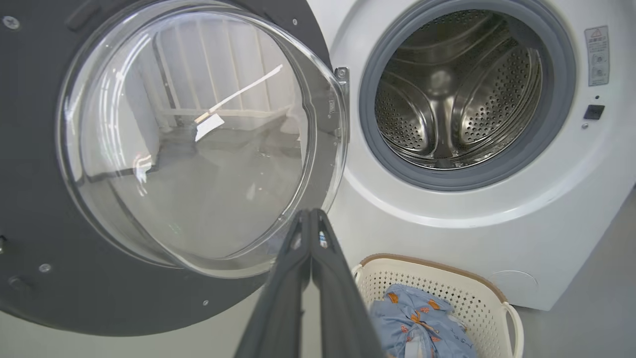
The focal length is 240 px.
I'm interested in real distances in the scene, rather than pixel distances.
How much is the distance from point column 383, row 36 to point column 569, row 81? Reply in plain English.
Just about 281 mm.
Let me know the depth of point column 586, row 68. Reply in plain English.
Its depth is about 330 mm.
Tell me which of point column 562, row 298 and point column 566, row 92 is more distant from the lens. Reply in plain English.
Point column 562, row 298 is the farther one.
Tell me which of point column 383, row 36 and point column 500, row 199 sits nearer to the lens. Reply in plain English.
It's point column 383, row 36.
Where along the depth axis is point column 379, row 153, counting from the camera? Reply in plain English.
Roughly 489 mm.
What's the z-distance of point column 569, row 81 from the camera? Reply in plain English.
Roughly 344 mm.
